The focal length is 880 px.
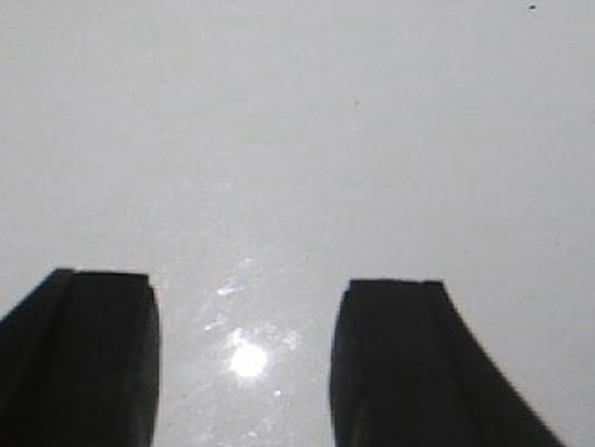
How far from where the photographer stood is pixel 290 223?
606 mm

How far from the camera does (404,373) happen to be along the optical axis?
97 mm

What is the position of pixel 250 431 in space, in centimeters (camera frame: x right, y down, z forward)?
(-2.7, 11.8, 52.4)

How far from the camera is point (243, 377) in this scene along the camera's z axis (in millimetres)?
544

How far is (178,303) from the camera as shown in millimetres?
580

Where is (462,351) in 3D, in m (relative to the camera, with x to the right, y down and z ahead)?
(0.018, 0.014, 0.102)

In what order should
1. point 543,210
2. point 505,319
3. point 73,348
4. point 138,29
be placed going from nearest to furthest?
point 73,348
point 505,319
point 543,210
point 138,29

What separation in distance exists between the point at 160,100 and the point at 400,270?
0.801 feet

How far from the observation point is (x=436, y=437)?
87 millimetres

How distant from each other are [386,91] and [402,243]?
0.451ft

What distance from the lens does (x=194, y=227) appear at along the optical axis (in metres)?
0.61

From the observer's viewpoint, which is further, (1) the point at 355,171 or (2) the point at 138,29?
(2) the point at 138,29

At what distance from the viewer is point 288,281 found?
22.79 inches

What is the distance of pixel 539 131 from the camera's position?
2.058ft

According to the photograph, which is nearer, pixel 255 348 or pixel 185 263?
pixel 255 348

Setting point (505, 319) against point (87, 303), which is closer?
point (87, 303)

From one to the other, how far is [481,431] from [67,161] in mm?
610

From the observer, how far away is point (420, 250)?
22.92 inches

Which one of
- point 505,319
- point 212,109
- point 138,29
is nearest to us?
point 505,319

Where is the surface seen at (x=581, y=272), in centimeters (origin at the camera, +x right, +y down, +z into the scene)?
(17.2, 2.9, 55.9)

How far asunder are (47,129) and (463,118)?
0.32m

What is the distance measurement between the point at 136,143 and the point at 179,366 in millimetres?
192

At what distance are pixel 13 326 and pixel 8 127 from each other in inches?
24.81
